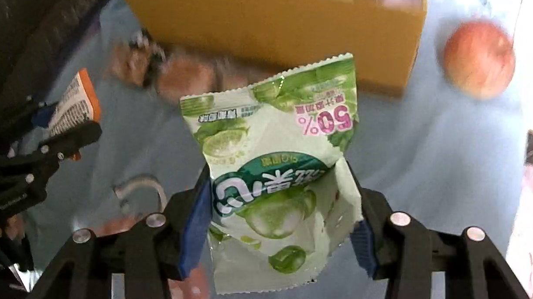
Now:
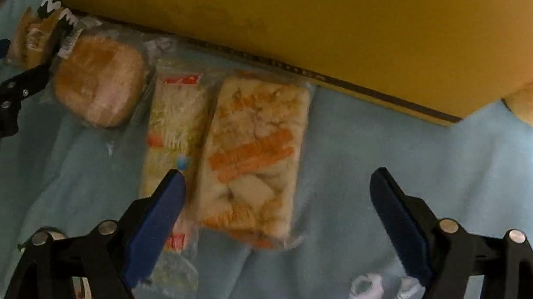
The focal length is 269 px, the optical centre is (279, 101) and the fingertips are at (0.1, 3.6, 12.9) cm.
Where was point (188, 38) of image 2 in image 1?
[238, 56]
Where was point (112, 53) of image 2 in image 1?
[196, 68]
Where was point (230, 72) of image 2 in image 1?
[264, 74]
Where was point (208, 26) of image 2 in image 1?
[248, 51]
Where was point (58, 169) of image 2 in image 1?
[153, 138]
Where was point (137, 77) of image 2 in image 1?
[211, 80]
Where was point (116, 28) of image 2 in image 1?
[195, 55]
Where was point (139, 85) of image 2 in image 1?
[213, 85]
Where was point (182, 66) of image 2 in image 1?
[236, 74]
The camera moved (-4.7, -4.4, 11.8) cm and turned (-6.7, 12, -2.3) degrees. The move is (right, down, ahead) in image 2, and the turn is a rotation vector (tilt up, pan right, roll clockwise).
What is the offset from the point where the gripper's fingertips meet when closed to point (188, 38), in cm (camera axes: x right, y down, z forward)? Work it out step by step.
Match in image 1: (238, 56)
Lens distortion: too large to triangulate
Depth by eye ≈ 15.4 cm
Right of the camera ≈ -5.6 cm
Down from the camera ≈ -3.8 cm
From the fingertips = (right, down, depth) - fingertips = (-5.6, -3.8, 15.4) - (0.1, 3.6, 12.9) = (-5.7, -7.4, 2.5) cm
Between the fingers? no
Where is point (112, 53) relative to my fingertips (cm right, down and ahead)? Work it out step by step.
Match in image 1: (196, 68)
Lens distortion: too large to triangulate
Depth by eye ≈ 13.5 cm
Right of the camera ≈ -9.8 cm
Down from the camera ≈ -2.8 cm
From the fingertips = (right, down, depth) - fingertips = (-9.8, -2.8, 13.5) - (0.1, 3.6, 12.9) = (-9.9, -6.4, 0.6) cm
Between the fingers? no
